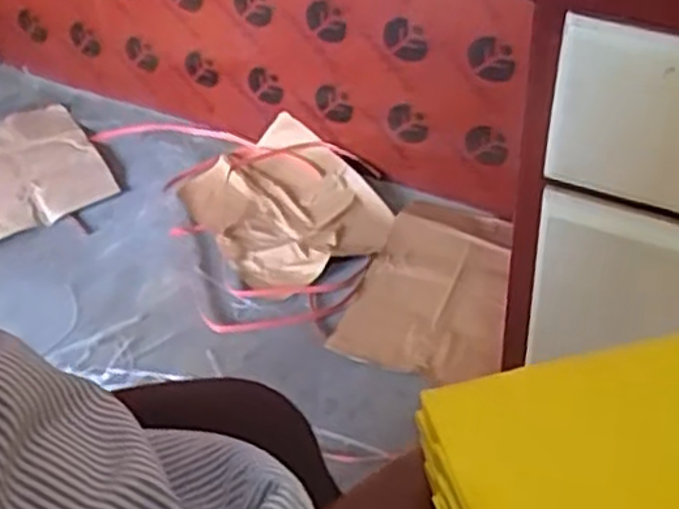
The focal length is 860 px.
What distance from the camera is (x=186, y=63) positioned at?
150.9 centimetres

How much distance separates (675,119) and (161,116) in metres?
1.249

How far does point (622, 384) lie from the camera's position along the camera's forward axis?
400 mm

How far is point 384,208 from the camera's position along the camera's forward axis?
1.361 m

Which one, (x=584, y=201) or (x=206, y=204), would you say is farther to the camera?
(x=206, y=204)

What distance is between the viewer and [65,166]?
1.541 m

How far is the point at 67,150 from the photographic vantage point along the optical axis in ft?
5.155

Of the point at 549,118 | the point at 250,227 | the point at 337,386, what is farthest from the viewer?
the point at 250,227

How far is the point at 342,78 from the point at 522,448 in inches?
41.43

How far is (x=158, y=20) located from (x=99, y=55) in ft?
0.715

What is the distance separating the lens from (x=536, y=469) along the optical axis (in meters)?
0.374

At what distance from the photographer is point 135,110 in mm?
1666

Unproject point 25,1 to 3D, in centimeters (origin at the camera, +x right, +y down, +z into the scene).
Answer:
(-57.4, -46.3, 159.1)

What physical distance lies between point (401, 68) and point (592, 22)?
0.756m

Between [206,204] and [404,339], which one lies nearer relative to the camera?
[404,339]

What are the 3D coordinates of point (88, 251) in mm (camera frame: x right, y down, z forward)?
(-399, -5, 1378)

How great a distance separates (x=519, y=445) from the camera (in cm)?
38.3

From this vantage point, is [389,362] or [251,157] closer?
[389,362]

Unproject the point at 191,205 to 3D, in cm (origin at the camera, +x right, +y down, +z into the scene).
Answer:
(-25.3, -8.4, 147.3)

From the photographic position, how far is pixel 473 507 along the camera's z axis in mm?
364

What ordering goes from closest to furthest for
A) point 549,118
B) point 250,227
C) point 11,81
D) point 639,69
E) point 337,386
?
point 639,69, point 549,118, point 337,386, point 250,227, point 11,81

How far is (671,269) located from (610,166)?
0.091 metres

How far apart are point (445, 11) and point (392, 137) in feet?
0.899
